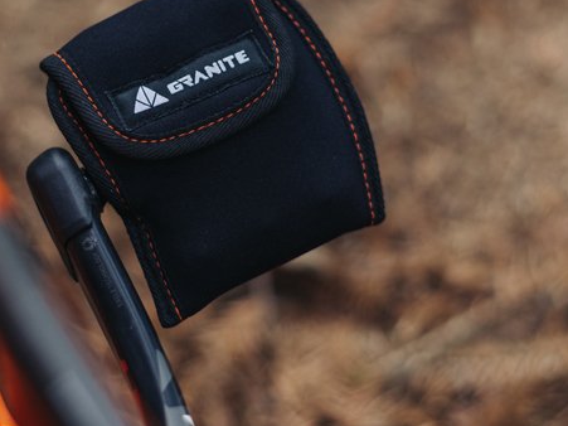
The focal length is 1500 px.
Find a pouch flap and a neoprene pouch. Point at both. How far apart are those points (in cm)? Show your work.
Pouch flap: at (179, 63), depth ≈ 63.1 cm
Neoprene pouch: at (215, 131), depth ≈ 62.1 cm
Difference in the image plane ≈ 3.3 cm
Depth difference = 63.1 - 62.1 = 1.0 cm
Distance = √(difference in the image plane² + depth difference²) = √(3.3² + 1.0²) = 3.4 cm
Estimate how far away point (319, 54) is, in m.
0.65
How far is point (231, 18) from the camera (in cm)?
63.8
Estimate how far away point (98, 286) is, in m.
0.59
